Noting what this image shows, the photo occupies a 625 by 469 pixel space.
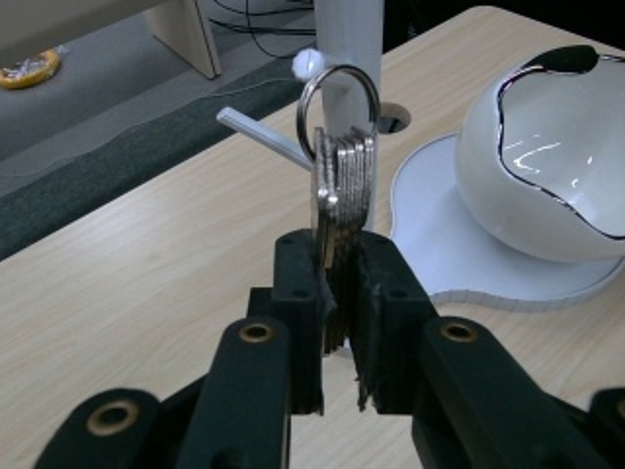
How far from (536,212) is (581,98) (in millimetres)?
114

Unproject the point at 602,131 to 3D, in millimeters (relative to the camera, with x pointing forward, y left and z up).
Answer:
(292, -196, 69)

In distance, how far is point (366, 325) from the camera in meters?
0.086

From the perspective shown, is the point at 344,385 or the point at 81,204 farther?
the point at 81,204

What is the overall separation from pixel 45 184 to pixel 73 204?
14.3cm

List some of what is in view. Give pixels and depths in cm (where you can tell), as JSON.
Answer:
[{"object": "short peg", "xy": [260, 135], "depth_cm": 17.1}, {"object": "key ring", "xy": [336, 104]}]

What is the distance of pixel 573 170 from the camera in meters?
0.298

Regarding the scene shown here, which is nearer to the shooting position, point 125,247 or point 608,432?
point 608,432

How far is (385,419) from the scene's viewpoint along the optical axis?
0.248 metres

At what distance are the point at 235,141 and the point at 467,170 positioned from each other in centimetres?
22.9

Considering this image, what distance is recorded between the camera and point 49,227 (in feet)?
3.736

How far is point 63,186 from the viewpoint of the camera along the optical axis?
122.5cm

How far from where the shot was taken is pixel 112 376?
275mm

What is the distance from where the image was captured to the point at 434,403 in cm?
7.3

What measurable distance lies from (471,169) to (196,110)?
50.11 inches

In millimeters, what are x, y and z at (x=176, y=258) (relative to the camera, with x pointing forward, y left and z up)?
(329, 106, -19)

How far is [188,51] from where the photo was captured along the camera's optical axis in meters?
1.494

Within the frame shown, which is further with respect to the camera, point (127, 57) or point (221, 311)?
point (127, 57)
